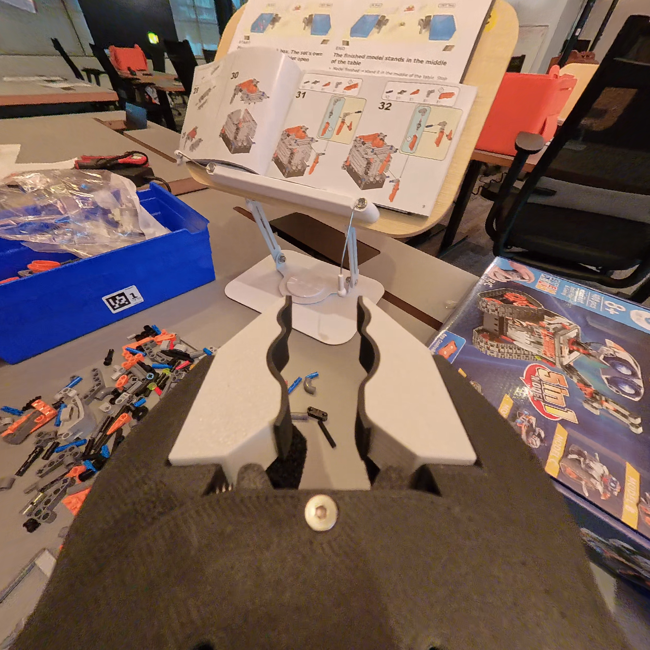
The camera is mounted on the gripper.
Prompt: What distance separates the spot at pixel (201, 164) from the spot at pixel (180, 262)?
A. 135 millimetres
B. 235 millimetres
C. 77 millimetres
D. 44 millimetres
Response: A. 135 millimetres

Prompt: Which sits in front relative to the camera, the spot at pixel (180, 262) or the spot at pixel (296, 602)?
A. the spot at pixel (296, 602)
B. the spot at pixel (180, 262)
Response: A. the spot at pixel (296, 602)

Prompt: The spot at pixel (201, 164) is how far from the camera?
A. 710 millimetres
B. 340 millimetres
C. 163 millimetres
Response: B. 340 millimetres

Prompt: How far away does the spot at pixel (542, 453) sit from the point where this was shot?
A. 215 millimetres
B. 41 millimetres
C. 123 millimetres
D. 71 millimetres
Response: A. 215 millimetres

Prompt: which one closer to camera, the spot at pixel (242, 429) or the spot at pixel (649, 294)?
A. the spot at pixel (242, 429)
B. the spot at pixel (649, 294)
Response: A. the spot at pixel (242, 429)

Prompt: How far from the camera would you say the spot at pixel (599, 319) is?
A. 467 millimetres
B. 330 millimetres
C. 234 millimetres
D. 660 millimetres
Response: B. 330 millimetres

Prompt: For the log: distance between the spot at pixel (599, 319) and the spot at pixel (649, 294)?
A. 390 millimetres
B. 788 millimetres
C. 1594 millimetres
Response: C. 1594 millimetres

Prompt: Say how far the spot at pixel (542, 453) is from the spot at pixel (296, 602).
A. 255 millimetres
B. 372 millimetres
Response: A. 255 millimetres

